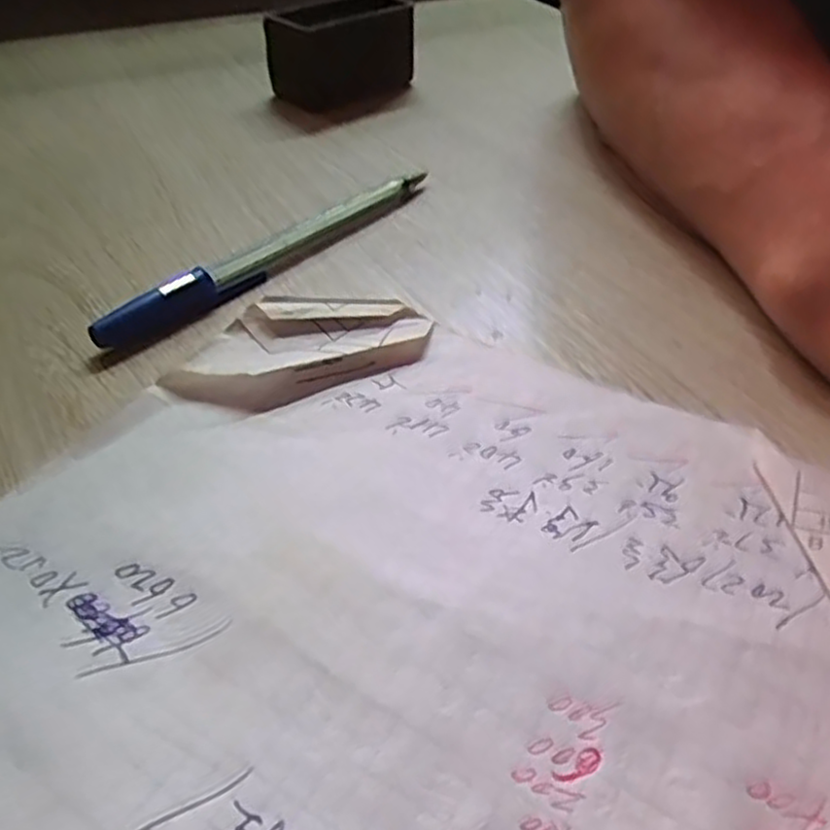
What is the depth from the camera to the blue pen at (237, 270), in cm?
26.6
